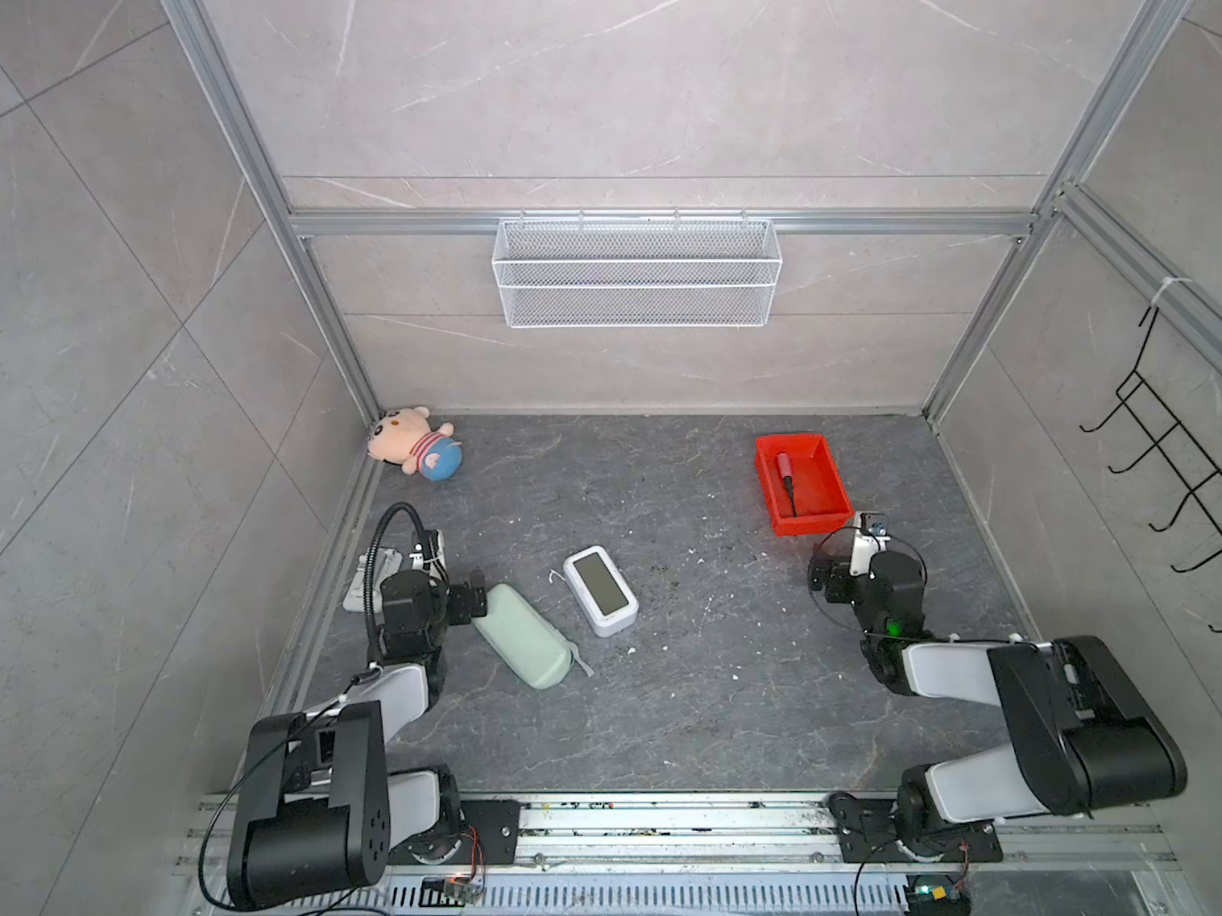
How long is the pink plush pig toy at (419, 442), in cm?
18.4
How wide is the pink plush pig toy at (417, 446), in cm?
12.1
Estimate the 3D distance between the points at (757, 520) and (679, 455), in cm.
20.4
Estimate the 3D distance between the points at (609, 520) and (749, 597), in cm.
28.0
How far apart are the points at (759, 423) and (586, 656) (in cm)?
60.2
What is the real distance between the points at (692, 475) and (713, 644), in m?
0.34
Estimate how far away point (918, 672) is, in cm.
65.7
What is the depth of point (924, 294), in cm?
106.2
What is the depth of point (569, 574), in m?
0.95
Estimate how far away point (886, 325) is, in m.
1.12
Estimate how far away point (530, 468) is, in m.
1.14
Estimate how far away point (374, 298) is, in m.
1.06
